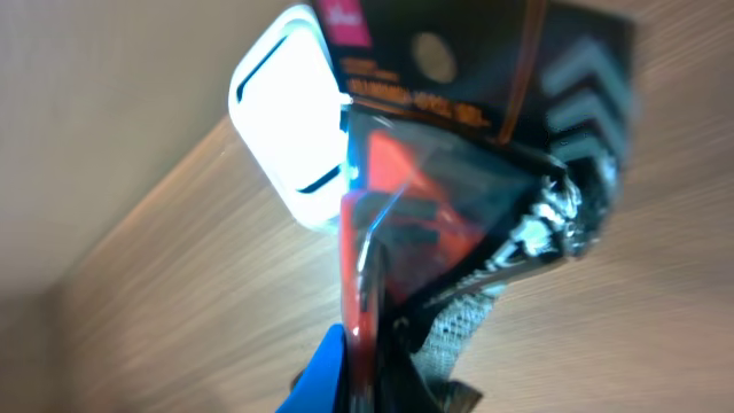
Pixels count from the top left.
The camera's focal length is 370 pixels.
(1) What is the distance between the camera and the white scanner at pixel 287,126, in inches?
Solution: 9.0 inches.
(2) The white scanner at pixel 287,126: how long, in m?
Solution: 0.127 metres.
